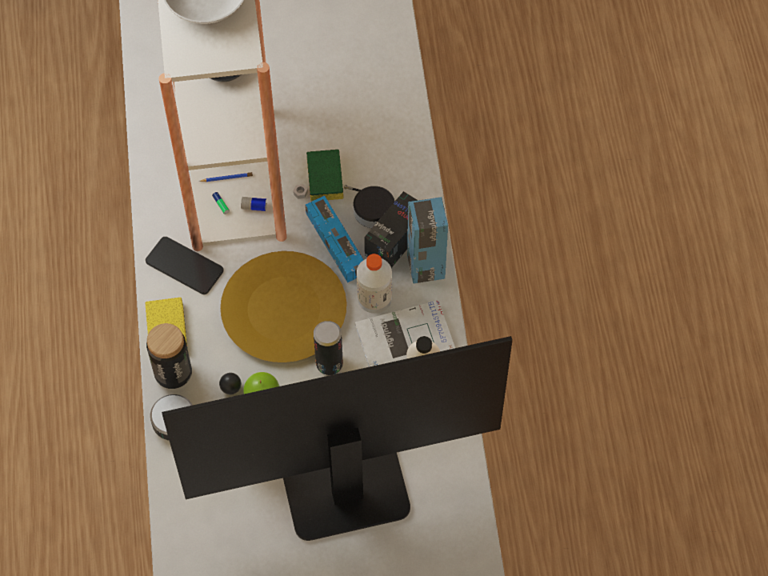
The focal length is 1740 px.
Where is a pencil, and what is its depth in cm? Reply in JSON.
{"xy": [227, 177], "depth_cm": 356.9}
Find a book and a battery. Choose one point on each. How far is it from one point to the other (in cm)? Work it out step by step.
Book: pixel (402, 332), depth: about 340.4 cm
Battery: pixel (221, 202), depth: about 353.2 cm
Difference in the image plane: about 45.0 cm
Depth difference = 353.2 - 340.4 = 12.8 cm
Total distance = sqrt(difference in the image plane^2 + depth difference^2) = sqrt(45.0^2 + 12.8^2) = 46.8 cm
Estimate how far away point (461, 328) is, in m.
3.425
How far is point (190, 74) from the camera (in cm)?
300.9
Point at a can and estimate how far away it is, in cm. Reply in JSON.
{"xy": [328, 347], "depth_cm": 326.7}
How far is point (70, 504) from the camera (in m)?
3.940
